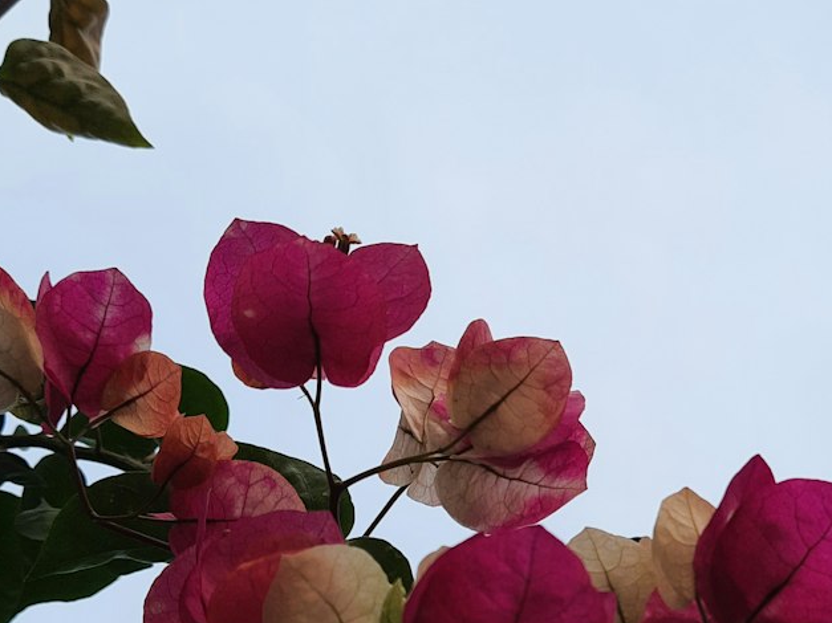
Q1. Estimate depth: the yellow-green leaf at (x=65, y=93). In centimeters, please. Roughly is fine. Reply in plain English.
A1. The yellow-green leaf at (x=65, y=93) lies at roughly 57 centimetres from the camera.

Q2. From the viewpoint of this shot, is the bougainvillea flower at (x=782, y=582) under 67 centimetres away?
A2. yep

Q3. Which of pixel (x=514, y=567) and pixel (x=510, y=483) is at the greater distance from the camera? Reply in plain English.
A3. Of pixel (x=514, y=567) and pixel (x=510, y=483), the more remote from the camera is pixel (x=510, y=483).

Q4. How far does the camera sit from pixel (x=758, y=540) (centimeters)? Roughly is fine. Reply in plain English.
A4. Along the camera's viewing axis, pixel (x=758, y=540) is 39 centimetres out.

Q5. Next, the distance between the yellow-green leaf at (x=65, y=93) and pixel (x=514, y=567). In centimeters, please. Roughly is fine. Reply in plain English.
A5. The Euclidean distance from the yellow-green leaf at (x=65, y=93) to pixel (x=514, y=567) measures 28 centimetres.

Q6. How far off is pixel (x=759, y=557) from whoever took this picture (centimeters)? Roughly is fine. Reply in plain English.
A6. Pixel (x=759, y=557) is at a depth of 39 centimetres.

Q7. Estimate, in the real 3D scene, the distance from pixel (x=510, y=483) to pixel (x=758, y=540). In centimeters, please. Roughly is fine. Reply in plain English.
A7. The distance of pixel (x=510, y=483) from pixel (x=758, y=540) is about 9 centimetres.

